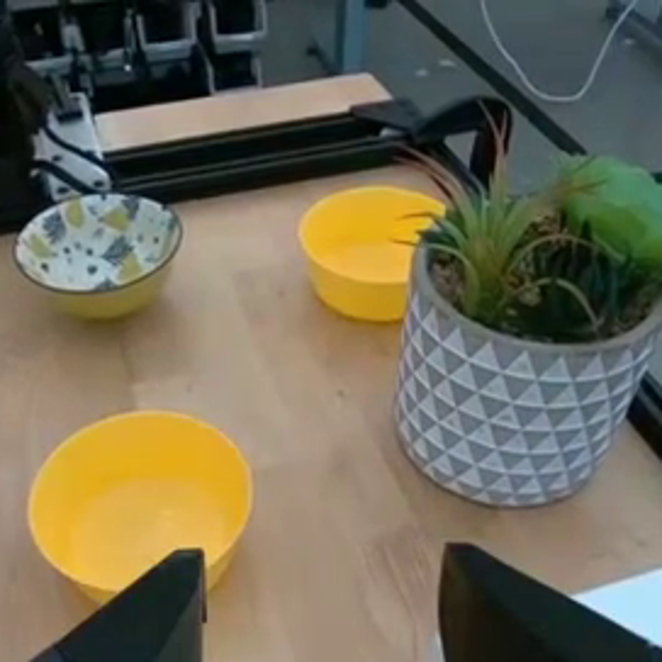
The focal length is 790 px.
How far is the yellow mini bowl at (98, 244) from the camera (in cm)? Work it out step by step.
Actual size ≈ 11.2 cm
Edge pixels: (15, 255), (174, 255)
Size in the image = 174 - 15 = 159 px
Distance from the camera = focal length × actual size / size in the image = 790 × 11.2 / 159 = 55.6 cm
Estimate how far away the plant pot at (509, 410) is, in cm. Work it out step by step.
Actual size ≈ 11.8 cm
Edge pixels: (400, 365), (627, 410)
Size in the image = √((627 - 400)² + (410 - 365)²) = 231 px
Distance from the camera = focal length × actual size / size in the image = 790 × 11.8 / 231 = 40.4 cm
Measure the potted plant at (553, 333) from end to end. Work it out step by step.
Actual size ≈ 18.1 cm
Edge pixels: (537, 501), (571, 160)
Size in the image = √((571 - 537)² + (501 - 160)²) = 343 px
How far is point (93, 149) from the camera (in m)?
0.690
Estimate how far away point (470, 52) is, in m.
2.704
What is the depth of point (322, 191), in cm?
68.4
